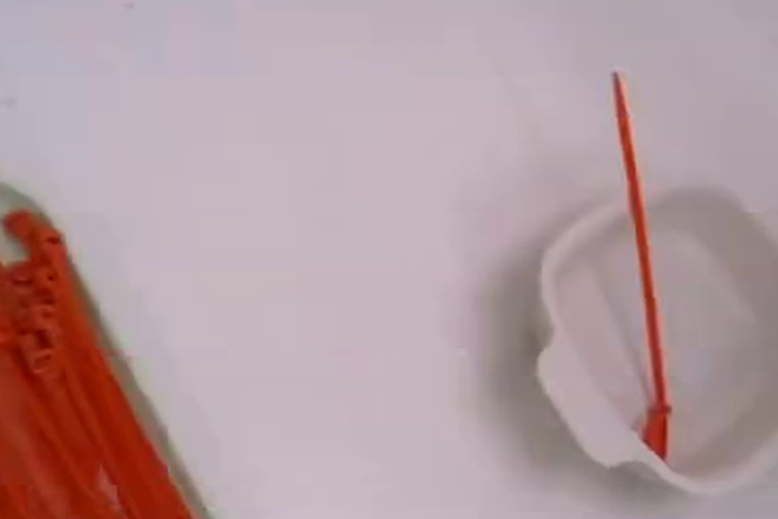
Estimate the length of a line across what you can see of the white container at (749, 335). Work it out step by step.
Physical size ~ 14.7 cm
Edges: (595, 211), (762, 471)
Apparent size = sqrt((762 - 595)**2 + (471 - 211)**2) = 309 px
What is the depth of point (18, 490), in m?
0.269
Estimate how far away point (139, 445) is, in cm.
29.6
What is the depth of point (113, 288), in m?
0.329
